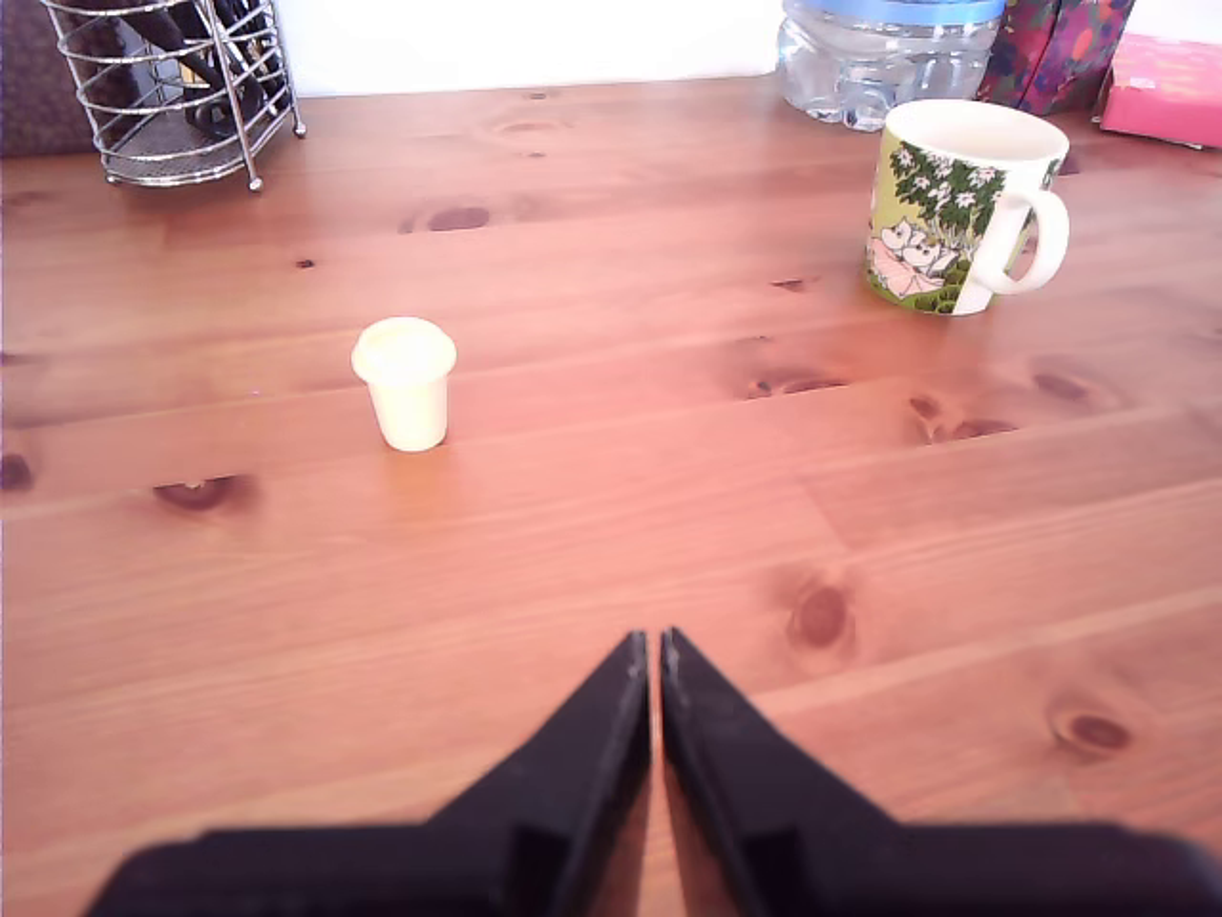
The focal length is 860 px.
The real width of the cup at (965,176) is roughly 8.8 centimetres.
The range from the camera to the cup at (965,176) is 39.0 centimetres.
